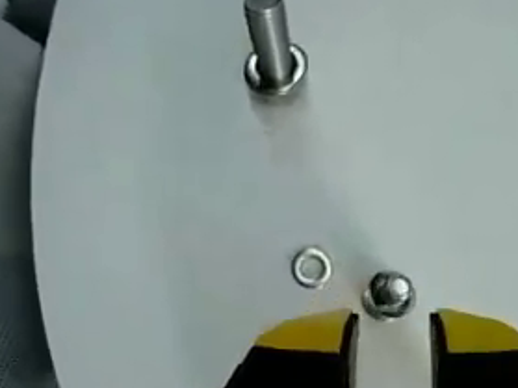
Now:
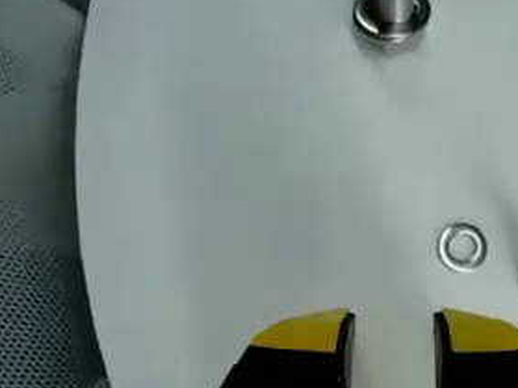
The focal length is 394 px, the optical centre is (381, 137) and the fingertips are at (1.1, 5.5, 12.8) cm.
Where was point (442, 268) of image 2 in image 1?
[300, 285]
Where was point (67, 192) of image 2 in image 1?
[22, 202]
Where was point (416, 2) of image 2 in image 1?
[297, 58]
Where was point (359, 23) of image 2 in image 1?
[248, 77]
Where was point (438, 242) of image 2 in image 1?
[293, 265]
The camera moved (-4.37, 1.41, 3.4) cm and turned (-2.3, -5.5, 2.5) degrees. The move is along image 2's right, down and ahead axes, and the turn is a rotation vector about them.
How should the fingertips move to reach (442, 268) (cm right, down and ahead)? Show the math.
Match in image 1: (300, 285)
Lens distortion: too large to triangulate
Depth ≈ 14.2 cm
Right of the camera ≈ 2.3 cm
Down from the camera ≈ 5.0 cm
From the fingertips = (right, down, depth) - fingertips = (2.3, 5.0, 14.2) - (1.1, 5.5, 12.8) = (1.2, -0.5, 1.4) cm
Would closing now pinch that exact spot? maybe
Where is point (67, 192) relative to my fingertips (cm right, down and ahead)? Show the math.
Match in image 1: (22, 202)
Lens distortion: too large to triangulate
Depth ≈ 16.9 cm
Right of the camera ≈ -17.8 cm
Down from the camera ≈ 3.1 cm
From the fingertips = (right, down, depth) - fingertips = (-17.8, 3.1, 16.9) - (1.1, 5.5, 12.8) = (-18.9, -2.4, 4.1) cm
Would closing now pinch that exact spot? no
